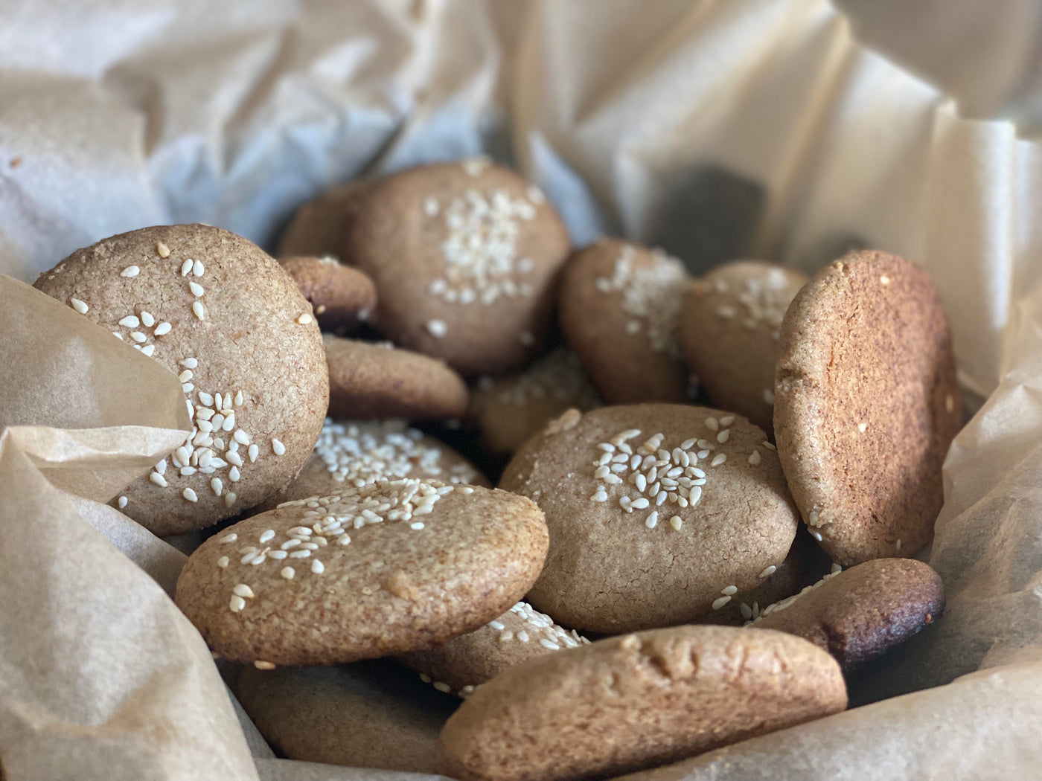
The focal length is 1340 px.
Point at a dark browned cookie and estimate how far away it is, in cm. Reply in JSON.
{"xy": [211, 361], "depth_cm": 21.8}
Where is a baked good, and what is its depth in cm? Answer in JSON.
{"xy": [364, 573], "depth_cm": 19.1}
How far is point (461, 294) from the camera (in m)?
0.279
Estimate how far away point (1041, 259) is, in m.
0.245
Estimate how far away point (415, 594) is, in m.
0.187
